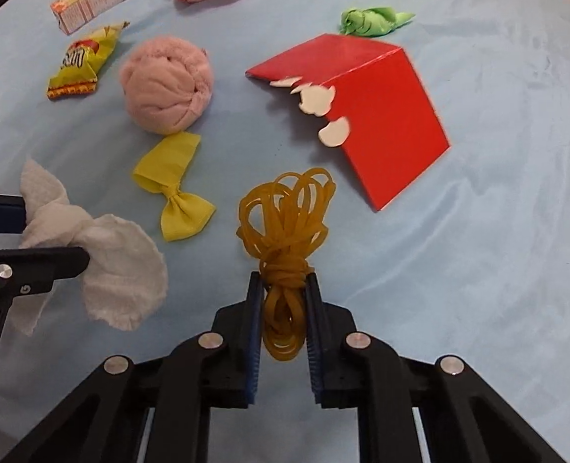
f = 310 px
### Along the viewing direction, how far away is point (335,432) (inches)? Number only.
5.9

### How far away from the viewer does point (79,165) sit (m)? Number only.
0.183

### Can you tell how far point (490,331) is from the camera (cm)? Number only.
16.7

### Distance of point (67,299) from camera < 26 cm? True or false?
True.

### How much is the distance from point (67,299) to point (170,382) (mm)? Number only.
149

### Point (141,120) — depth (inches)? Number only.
6.6

